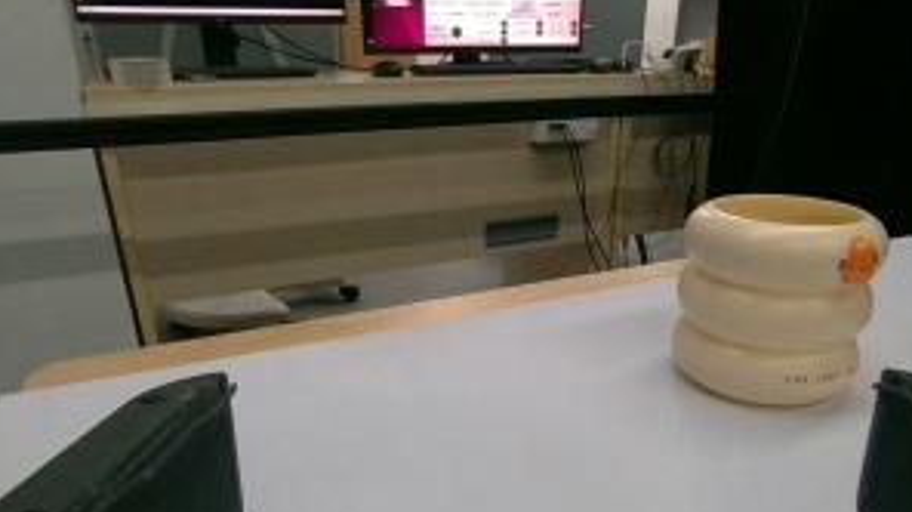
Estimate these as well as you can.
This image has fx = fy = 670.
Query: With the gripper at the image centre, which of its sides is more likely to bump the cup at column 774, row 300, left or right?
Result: Right
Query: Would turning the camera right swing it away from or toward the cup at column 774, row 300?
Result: Toward
